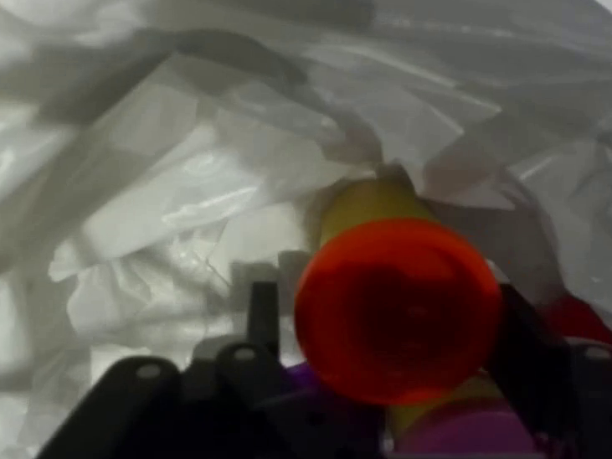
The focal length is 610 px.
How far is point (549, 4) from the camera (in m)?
0.139
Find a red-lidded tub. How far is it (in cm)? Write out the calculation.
Pixel: (392, 293)
Opposite edges: (316, 373), (454, 233)
Span in the image = √((454 - 316)² + (373 - 233)²) = 197 px
Real span ≈ 4.8 cm
Depth = focal length × real span / span in the image = 610 × 4.8 / 197 = 14.9 cm
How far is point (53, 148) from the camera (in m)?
0.112
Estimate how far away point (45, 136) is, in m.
0.110
